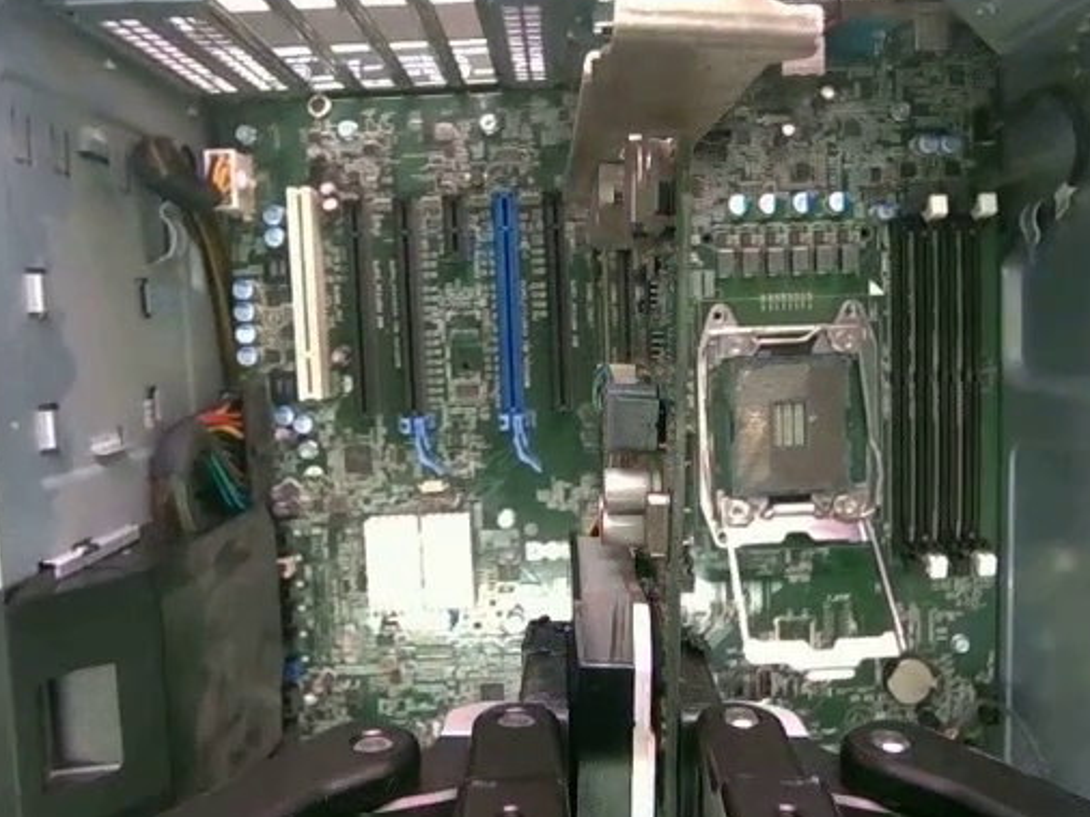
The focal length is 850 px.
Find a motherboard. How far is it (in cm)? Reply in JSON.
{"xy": [431, 311], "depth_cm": 35.5}
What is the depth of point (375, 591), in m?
0.357
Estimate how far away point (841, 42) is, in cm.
34.0
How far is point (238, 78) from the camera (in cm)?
31.9
